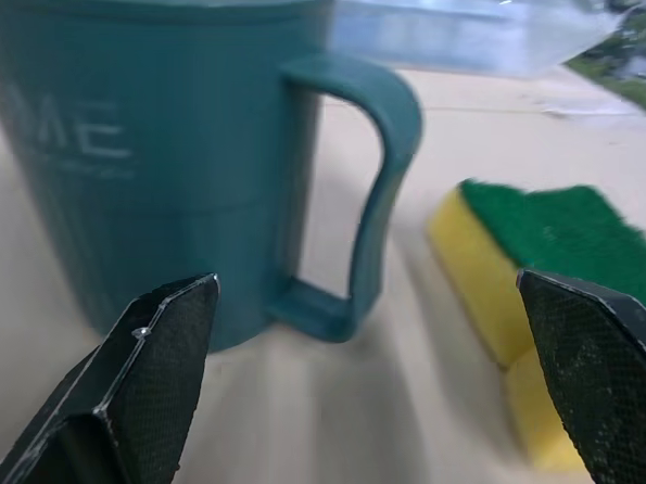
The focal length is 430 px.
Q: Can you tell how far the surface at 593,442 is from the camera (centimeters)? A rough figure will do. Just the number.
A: 7
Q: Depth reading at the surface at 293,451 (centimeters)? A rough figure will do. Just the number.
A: 10
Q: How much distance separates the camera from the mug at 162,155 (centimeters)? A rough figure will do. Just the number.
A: 8
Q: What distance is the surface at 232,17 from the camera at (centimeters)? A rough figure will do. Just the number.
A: 7
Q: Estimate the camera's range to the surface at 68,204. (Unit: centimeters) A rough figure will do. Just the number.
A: 9
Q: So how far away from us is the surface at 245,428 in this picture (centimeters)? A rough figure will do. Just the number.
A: 11
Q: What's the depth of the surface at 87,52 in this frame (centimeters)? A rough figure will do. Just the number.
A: 7
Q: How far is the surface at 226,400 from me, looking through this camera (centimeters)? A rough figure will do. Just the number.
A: 11
